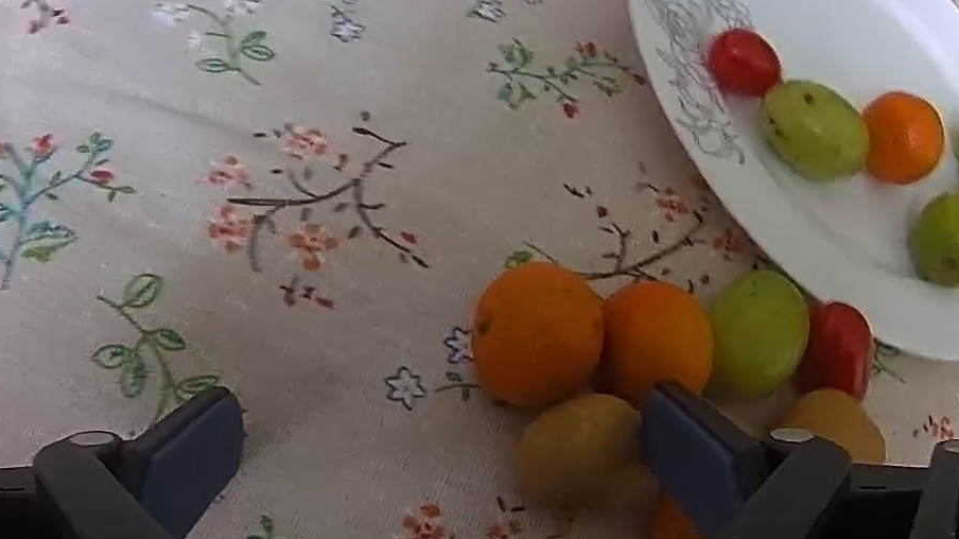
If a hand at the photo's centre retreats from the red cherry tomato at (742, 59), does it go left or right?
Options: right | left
left
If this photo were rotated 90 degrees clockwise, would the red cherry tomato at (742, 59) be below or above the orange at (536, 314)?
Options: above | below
below
